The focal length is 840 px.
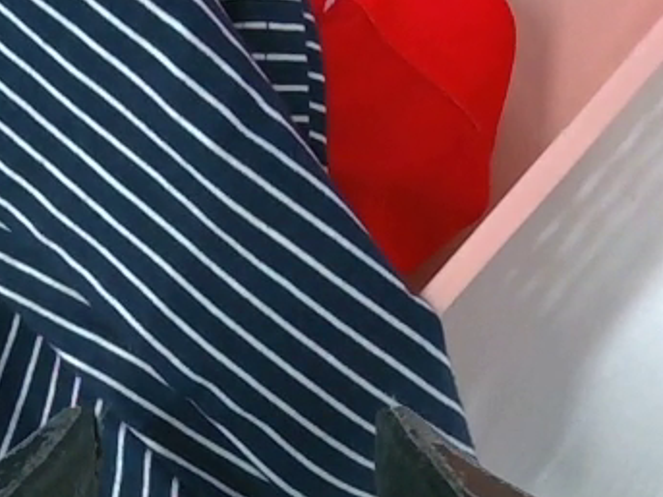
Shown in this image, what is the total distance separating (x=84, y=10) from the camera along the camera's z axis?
0.154m

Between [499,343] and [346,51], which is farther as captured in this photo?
[499,343]

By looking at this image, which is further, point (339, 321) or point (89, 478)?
point (339, 321)

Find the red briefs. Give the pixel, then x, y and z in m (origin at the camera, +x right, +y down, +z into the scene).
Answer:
(422, 76), at (0.021, -0.040, 0.207)

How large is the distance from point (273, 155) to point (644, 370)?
0.439ft

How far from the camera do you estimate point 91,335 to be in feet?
0.509

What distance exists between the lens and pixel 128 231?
0.505 ft

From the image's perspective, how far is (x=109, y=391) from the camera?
15.6 cm

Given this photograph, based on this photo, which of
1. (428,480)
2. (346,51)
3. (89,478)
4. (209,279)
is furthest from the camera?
(346,51)

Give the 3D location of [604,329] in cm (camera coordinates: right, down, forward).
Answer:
(7.4, 2.3, 23.7)

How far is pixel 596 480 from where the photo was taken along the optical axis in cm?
23.2

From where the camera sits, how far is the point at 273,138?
6.04 inches

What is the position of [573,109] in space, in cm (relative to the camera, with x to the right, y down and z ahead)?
(6.6, -3.8, 24.3)

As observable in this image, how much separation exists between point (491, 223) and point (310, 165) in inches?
1.47

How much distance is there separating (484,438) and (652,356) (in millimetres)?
50

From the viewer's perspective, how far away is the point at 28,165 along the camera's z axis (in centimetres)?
15.6

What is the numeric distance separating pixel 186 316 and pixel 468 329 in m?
0.113

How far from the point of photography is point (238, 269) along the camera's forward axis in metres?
0.153
